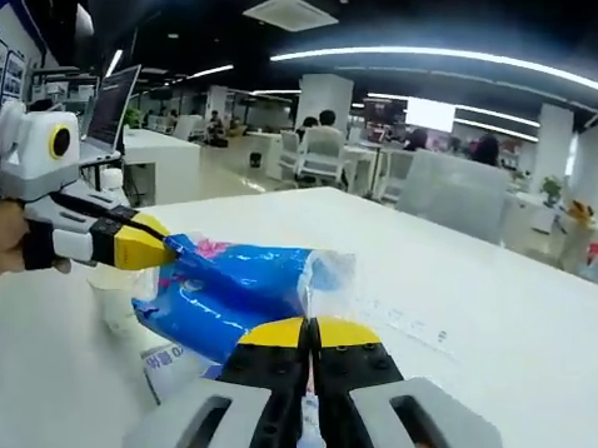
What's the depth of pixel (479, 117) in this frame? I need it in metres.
3.87 m

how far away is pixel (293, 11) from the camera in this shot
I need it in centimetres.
246 cm

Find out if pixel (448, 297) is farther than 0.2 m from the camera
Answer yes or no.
yes

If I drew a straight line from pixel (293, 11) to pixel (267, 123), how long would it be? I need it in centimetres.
264 cm

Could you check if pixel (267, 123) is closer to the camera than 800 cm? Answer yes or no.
yes

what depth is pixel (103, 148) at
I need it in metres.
0.57 m

